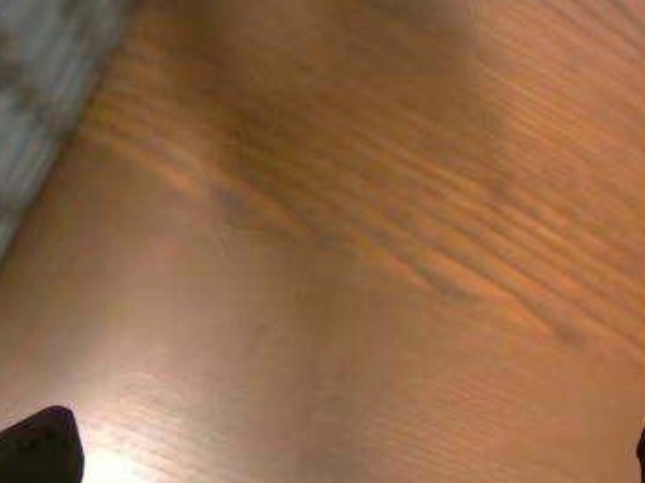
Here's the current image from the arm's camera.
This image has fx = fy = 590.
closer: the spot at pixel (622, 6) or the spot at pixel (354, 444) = the spot at pixel (354, 444)
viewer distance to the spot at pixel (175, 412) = 309 mm
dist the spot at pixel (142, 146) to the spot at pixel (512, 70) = 225 mm
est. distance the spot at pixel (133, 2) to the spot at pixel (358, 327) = 215 mm
